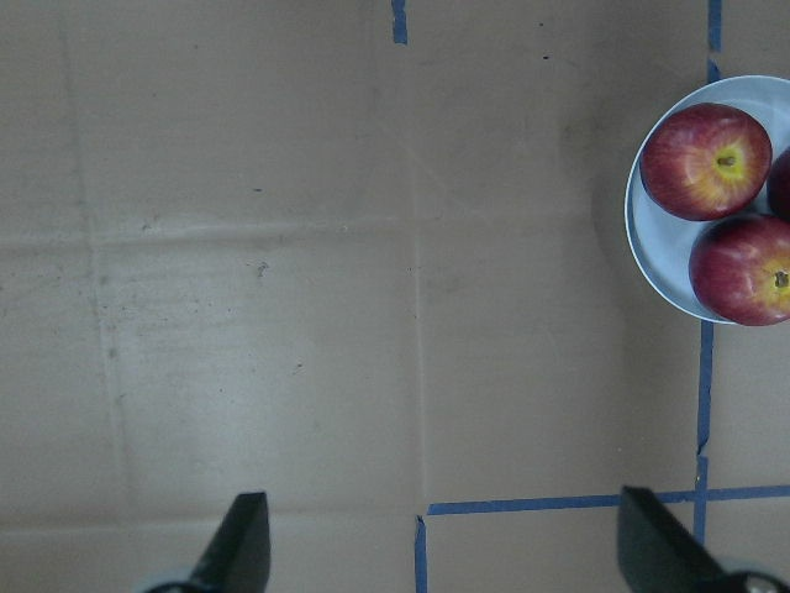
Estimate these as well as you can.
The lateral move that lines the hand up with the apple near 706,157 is 18.5 centimetres right.
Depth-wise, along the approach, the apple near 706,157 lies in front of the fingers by 22.4 centimetres.
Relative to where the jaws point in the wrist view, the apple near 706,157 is 12.6 centimetres up.
